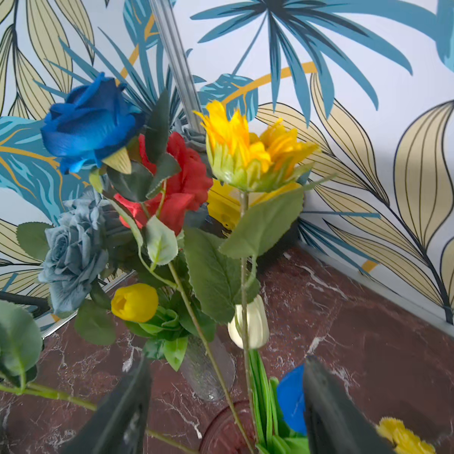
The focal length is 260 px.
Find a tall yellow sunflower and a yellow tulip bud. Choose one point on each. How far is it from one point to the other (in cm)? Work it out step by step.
Tall yellow sunflower: at (251, 149), depth ~ 14.1 cm
Yellow tulip bud: at (134, 302), depth ~ 22.2 cm
Difference across the image ~ 13.8 cm
Depth difference = 22.2 - 14.1 = 8.1 cm
Distance = sqrt(difference across the image**2 + depth difference**2) = sqrt(13.8**2 + 8.1**2) = 16.0 cm
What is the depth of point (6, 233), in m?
0.58
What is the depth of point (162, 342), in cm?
32.4
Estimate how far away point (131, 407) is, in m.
0.08
